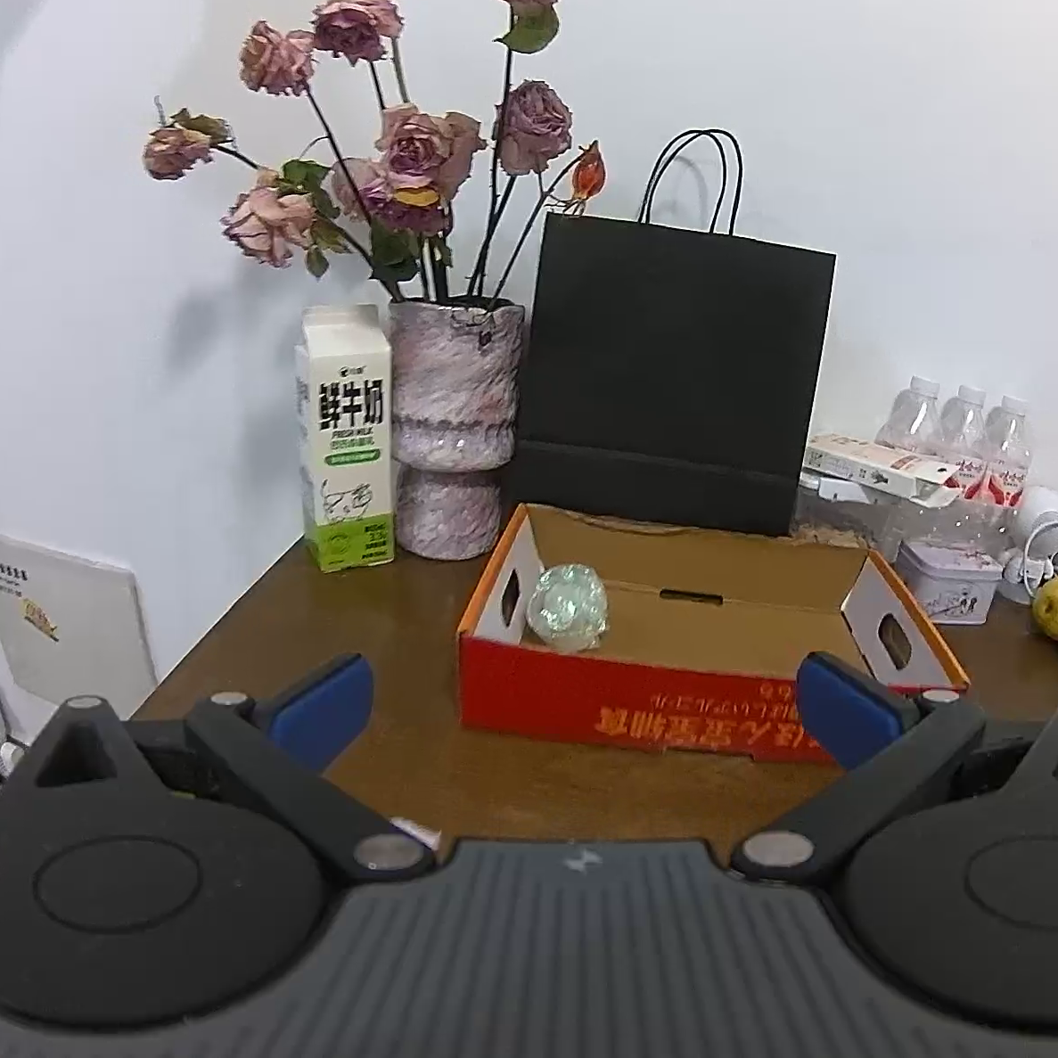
Which direction, right or left, would a robot push the milk carton @ column 343, row 356 to get it to the black paper bag @ column 669, row 367? Answer: right
in the photo, does the milk carton @ column 343, row 356 have to go down or up to get to the cardboard box @ column 714, row 617? Answer: down
Which way along the image's horizontal axis does the cardboard box @ column 714, row 617 need to go to meet the milk carton @ column 343, row 356? Reply with left or right. Answer: left
For reaching the cardboard box @ column 714, row 617, does the black paper bag @ column 669, row 367 go up or down in the picture? Answer: down
With the gripper camera view in mind, would the black paper bag @ column 669, row 367 be narrower than 0.6 meters? (Y/N) Answer: Y
